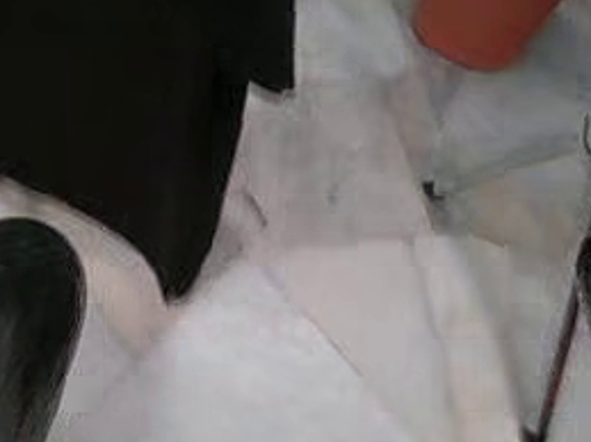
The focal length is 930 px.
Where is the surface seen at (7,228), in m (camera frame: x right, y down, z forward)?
(-0.029, 0.001, 0.090)

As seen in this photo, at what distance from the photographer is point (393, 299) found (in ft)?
3.928

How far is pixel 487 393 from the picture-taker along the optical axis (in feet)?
3.739

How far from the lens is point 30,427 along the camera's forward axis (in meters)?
0.087

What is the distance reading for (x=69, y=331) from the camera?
100 millimetres

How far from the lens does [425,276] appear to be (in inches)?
48.83

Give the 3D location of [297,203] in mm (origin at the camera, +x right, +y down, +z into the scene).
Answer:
(0, -23, 1264)

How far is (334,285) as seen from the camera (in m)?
1.183

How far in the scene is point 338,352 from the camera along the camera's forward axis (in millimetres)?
1117

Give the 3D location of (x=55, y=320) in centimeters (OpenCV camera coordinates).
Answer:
(-2.5, 1.0, 9.2)

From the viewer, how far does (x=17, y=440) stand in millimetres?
81

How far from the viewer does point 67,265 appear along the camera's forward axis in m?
0.096
